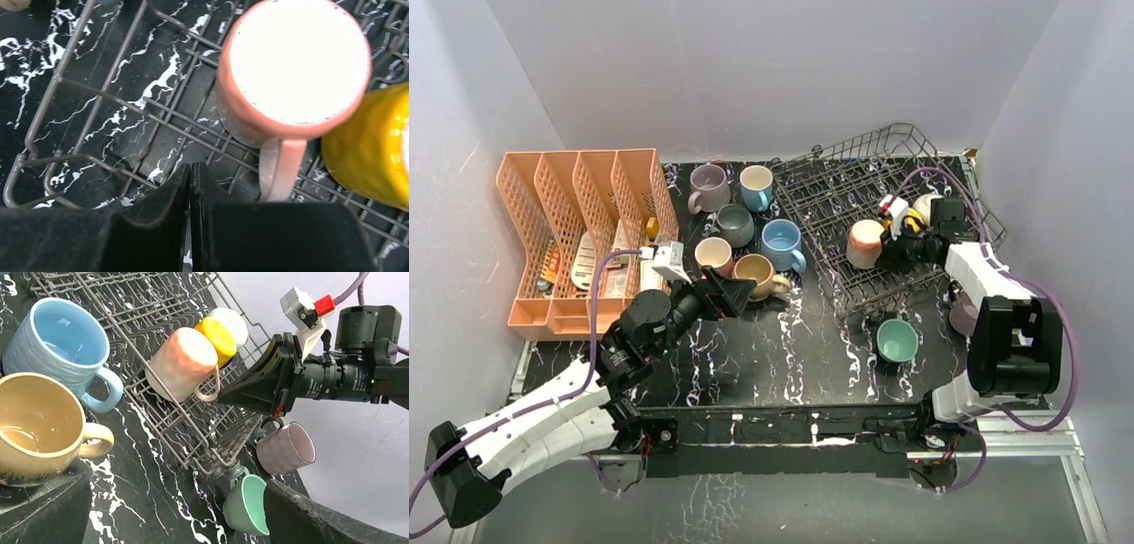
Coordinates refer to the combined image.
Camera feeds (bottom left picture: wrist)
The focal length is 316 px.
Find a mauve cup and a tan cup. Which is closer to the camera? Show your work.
Mauve cup: pixel (288, 447), depth ≈ 59.0 cm
Tan cup: pixel (29, 428), depth ≈ 33.3 cm
Comparison: 33.3 < 59.0
Closer to the camera: tan cup
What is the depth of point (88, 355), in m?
0.386
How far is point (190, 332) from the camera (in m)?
0.470
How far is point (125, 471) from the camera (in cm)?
41.8
